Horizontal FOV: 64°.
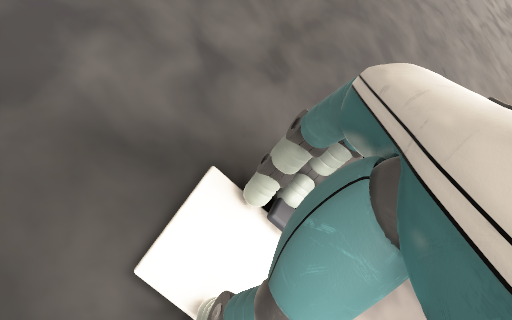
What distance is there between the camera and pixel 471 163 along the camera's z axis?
0.224ft

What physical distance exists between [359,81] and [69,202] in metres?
0.118

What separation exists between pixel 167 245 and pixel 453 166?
0.127 metres

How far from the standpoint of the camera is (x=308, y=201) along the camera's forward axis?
99 mm

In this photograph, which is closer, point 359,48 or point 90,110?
point 90,110

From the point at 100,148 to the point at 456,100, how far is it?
0.464ft

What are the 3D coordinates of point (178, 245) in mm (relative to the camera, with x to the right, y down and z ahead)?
(-33, 36, 173)

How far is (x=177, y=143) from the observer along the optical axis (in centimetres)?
20.0

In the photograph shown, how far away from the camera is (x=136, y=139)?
188 mm

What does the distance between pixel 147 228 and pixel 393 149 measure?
11.6 centimetres

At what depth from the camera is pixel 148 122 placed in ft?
0.642

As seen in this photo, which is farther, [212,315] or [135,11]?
[135,11]

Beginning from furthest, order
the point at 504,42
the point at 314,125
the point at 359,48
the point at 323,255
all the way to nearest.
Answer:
the point at 504,42 → the point at 359,48 → the point at 314,125 → the point at 323,255

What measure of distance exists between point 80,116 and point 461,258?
0.532ft

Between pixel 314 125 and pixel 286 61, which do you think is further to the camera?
pixel 286 61

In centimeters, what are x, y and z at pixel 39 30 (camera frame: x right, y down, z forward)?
(-9.8, -5.9, 18.5)

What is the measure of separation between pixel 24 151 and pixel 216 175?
3.24 inches

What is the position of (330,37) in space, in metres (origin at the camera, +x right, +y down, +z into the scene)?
(0.059, -0.096, 0.321)

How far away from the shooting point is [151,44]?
0.218m

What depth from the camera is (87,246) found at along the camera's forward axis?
0.157 meters

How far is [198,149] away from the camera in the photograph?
20.5 cm

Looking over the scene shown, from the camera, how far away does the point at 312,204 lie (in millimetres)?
97

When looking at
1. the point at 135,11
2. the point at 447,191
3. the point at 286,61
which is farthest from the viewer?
the point at 286,61
